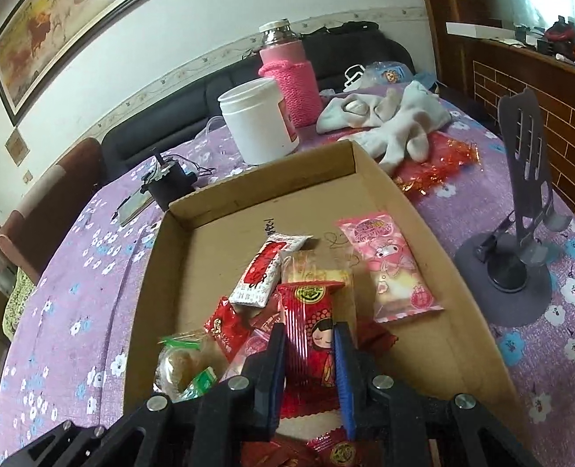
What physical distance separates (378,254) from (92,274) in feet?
1.30

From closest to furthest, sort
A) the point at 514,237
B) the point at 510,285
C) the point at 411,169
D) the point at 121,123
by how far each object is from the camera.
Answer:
the point at 510,285 < the point at 514,237 < the point at 411,169 < the point at 121,123

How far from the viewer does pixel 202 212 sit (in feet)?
0.92

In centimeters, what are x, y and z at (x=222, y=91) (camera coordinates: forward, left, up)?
(123.1, 34.4, 73.6)

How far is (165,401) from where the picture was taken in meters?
0.07

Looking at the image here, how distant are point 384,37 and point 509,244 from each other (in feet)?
4.67

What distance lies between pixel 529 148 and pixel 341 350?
13.3cm

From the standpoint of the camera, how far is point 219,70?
127.3cm

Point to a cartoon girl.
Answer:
[310, 329]

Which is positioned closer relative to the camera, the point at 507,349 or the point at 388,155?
the point at 507,349

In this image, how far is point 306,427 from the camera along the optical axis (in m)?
0.12

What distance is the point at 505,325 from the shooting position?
120 mm

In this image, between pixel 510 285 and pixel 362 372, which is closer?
pixel 362 372

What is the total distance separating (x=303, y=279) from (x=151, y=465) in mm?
111

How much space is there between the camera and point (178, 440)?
6.0 cm

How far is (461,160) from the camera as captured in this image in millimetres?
211

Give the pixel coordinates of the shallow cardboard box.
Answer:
[435,246]

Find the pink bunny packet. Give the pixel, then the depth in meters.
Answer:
(394, 267), 0.153 meters

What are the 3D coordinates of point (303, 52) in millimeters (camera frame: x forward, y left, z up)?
(355, -18, 287)

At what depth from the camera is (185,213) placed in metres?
0.28
